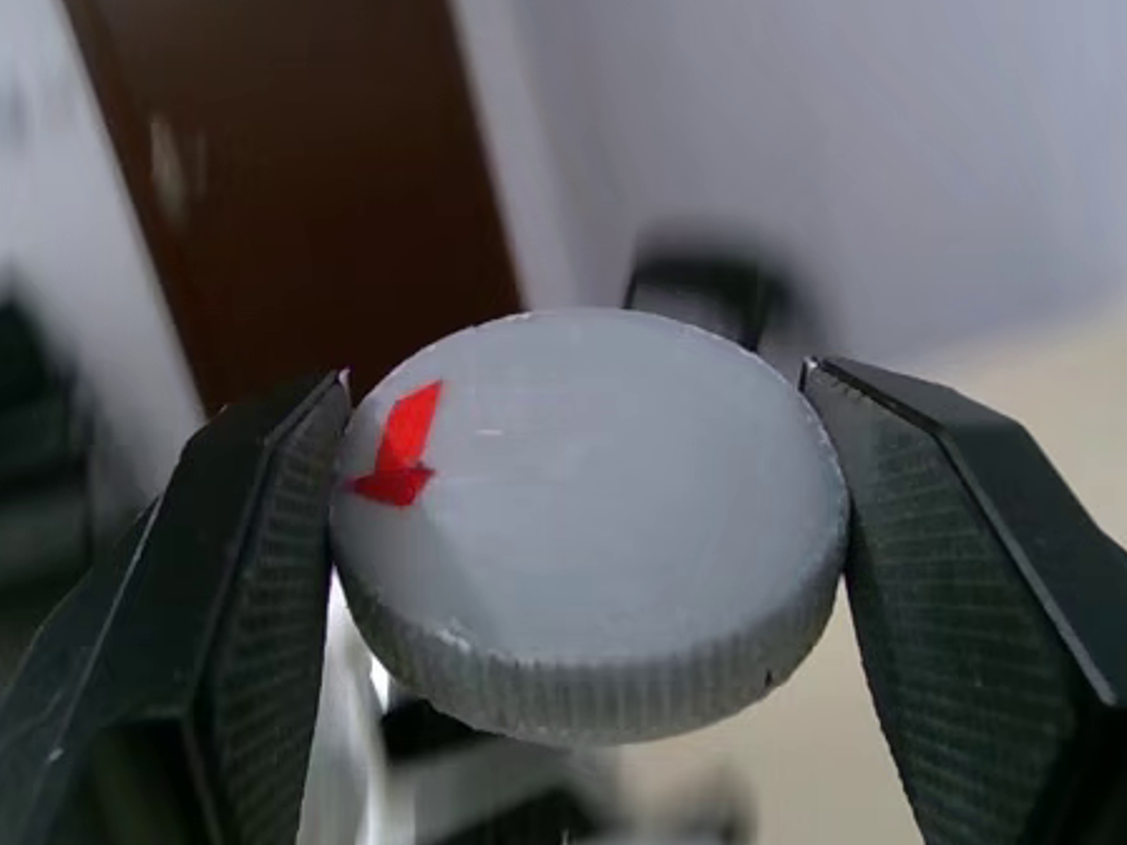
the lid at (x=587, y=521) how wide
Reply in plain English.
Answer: I'd say 1.8 inches.
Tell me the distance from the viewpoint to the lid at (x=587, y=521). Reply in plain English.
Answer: It's 3.4 inches away.
